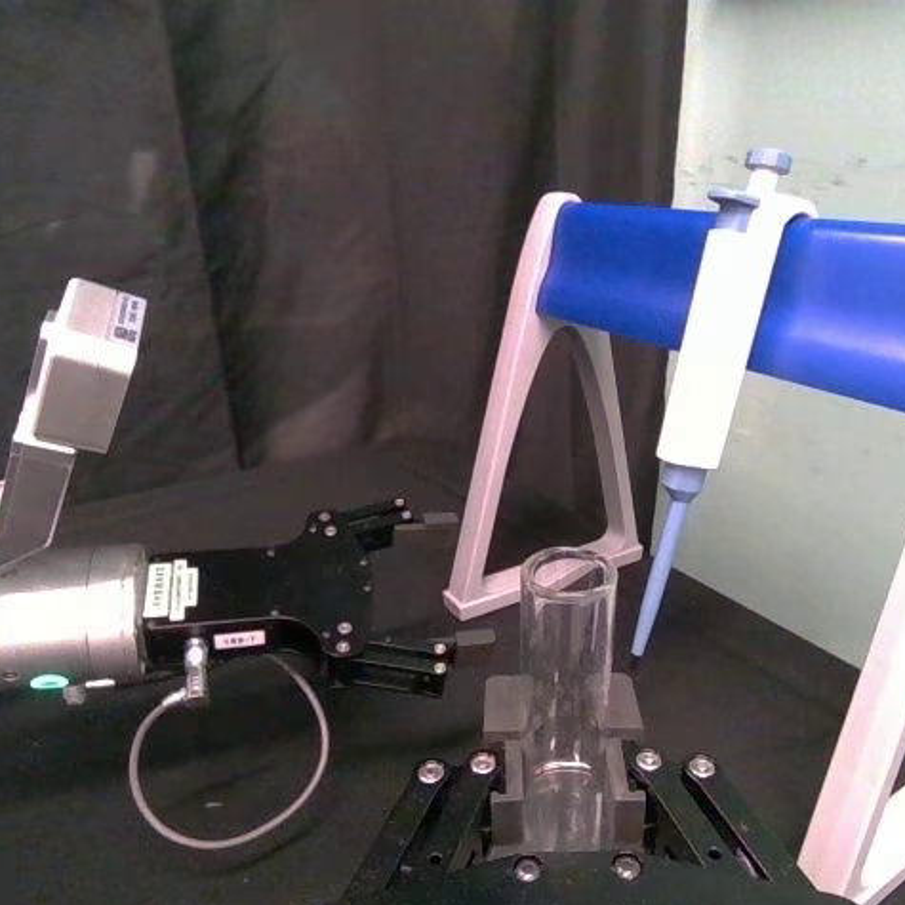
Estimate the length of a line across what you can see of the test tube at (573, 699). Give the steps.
Physical size: about 1.5 cm
Opposite edges: (532, 698), (608, 700)
Size in the image = sqrt((608 - 532)^2 + (700 - 698)^2) = 76 px
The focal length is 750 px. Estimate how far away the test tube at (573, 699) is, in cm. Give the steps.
Depth = focal length * physical size / size in the image = 750 * 1.5 / 76 = 14.8 cm
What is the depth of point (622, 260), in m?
0.412
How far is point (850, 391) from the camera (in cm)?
30.3
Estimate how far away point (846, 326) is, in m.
0.305
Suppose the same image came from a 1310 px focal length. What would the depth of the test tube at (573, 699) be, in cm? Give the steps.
Depth = focal length * physical size / size in the image = 1310 * 1.5 / 76 = 25.9 cm
